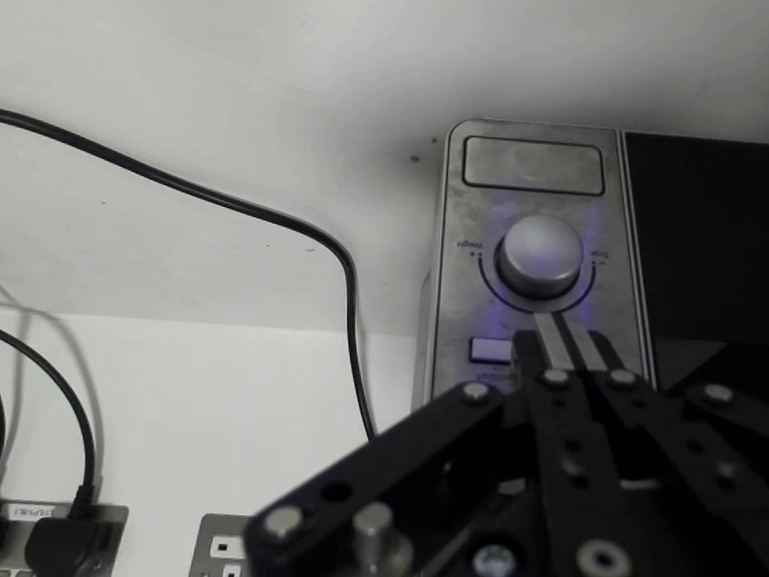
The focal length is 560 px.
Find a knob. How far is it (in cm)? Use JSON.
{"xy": [542, 255], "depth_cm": 20.5}
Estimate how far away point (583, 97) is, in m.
0.254
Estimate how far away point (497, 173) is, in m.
0.235
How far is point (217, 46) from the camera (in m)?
0.238
